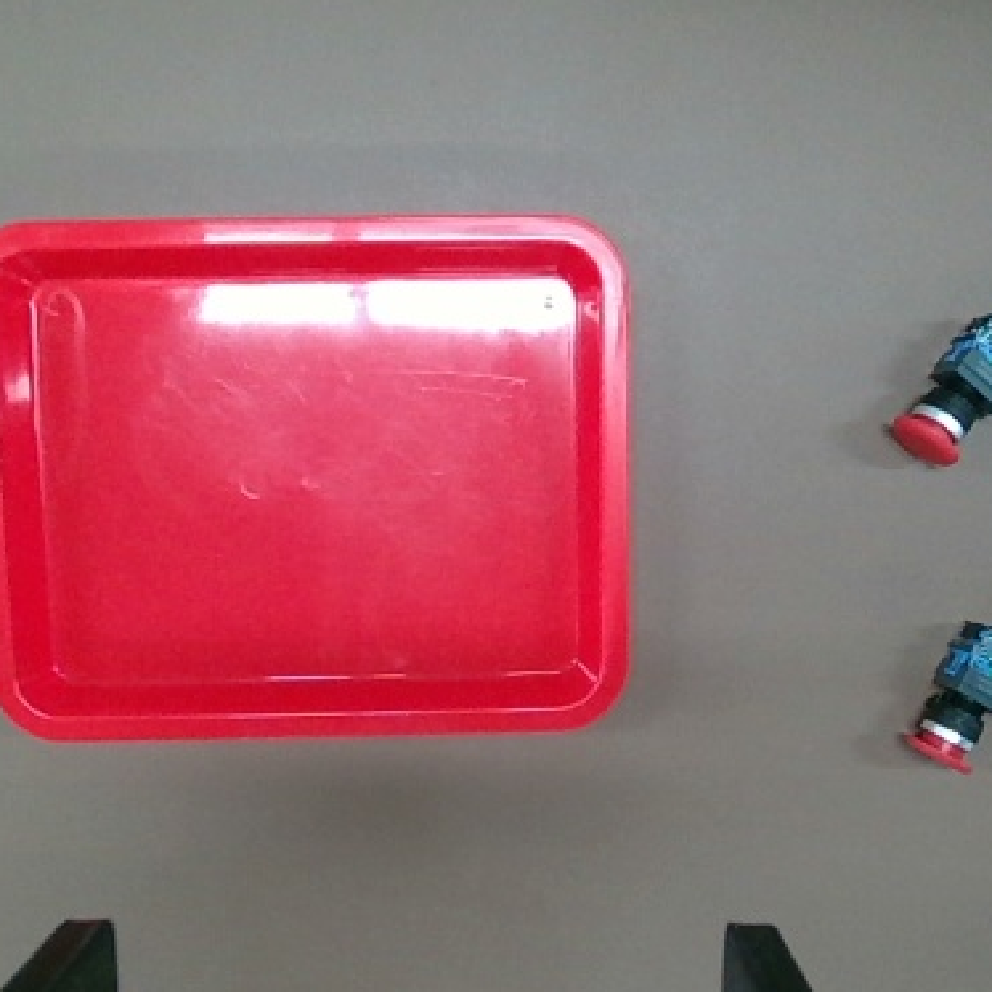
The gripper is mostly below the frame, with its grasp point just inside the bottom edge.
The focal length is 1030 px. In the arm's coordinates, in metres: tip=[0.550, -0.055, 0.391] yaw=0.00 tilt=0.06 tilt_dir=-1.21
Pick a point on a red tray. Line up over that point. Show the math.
Red tray: pixel (301, 465)
Spot straight below the gripper: (453, 567)
Gap right in the picture ≈ -0.079 m
Gap up in the picture ≈ 0.056 m
Picture right, in the arm's axes = (cos(yaw), sin(yaw)) = (cos(0.00), sin(0.00)) = (1.000, 0.000)
Picture up, in the arm's axes = (-sin(yaw), cos(yaw)) = (0.000, 1.000)
Move = gap right * picture right + gap up * picture up = -0.079 * (1.000, 0.000) + 0.056 * (0.000, 1.000) = (-0.079, 0.056) m
Target = tip + move = (0.550, -0.055) + (-0.079, 0.056) = (0.471, 0.001) m
Length of the move = sqrt((-0.079)^2 + 0.056^2) = 0.097 m
Lined up to begin with (within 0.02 m)? 0.097 >= 0.02, so no
